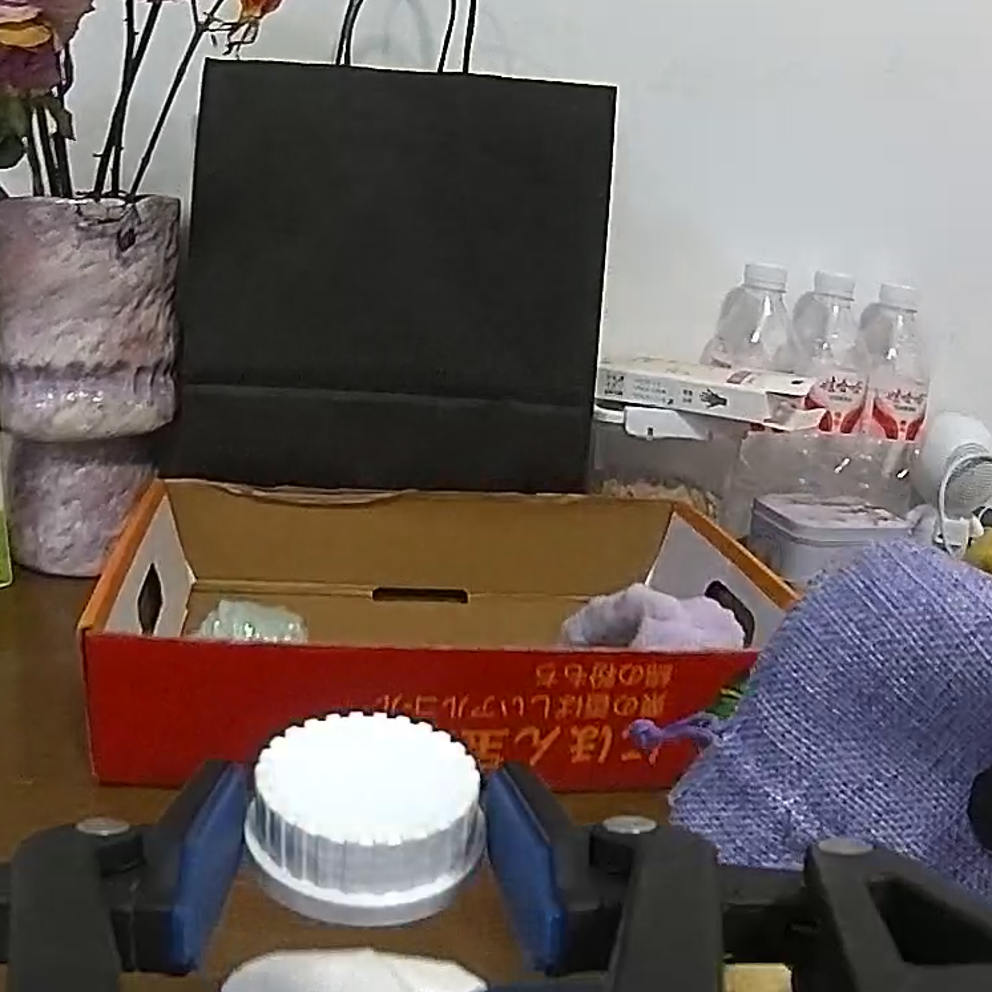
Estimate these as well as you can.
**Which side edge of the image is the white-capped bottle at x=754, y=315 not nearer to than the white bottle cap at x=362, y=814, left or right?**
left

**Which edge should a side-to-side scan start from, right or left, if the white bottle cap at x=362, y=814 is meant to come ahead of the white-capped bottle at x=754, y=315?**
left

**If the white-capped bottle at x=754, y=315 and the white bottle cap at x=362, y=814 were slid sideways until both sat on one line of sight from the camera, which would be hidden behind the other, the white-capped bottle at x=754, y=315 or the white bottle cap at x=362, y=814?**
the white-capped bottle

